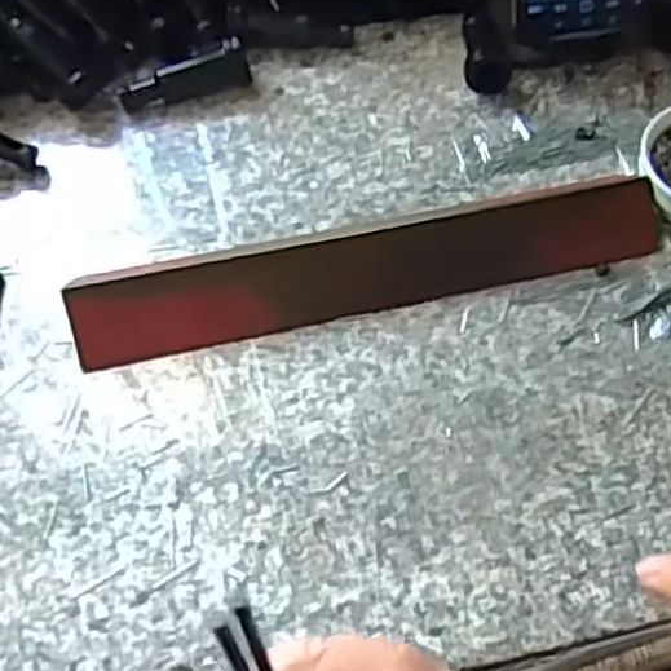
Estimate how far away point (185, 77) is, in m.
0.47
